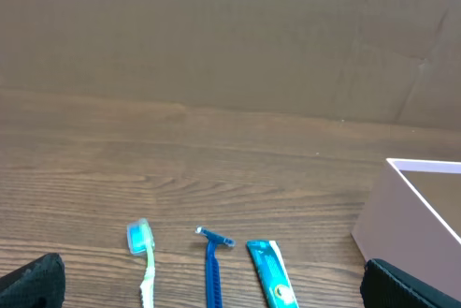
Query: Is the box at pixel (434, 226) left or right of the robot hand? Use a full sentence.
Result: Measured against the claw, the box at pixel (434, 226) lies right.
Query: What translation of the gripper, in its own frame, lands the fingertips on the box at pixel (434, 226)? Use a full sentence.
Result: The fingertips will meet the box at pixel (434, 226) after a gripper-frame move of 6.7 inches right, 3.0 inches down and 4.7 inches forward.
